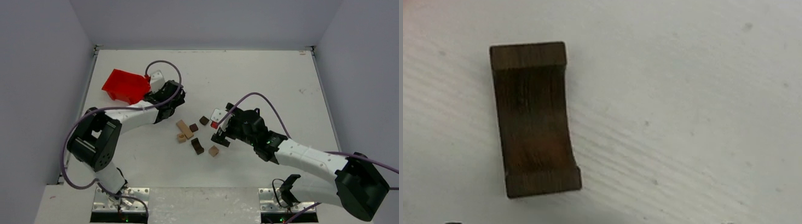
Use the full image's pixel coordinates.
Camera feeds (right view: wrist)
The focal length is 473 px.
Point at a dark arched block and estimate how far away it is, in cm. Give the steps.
Position in the image: (535, 121)
Edges: (526, 44), (545, 194)
Apparent size = √((545 − 526)² + (194 − 44)²) = 151 px
Actual size ≈ 6.1 cm
Depth = focal length × actual size / apparent size = 473 × 6.1 / 151 = 19.1 cm
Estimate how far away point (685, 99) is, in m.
0.227
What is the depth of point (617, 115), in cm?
22.0
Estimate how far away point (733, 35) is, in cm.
23.2
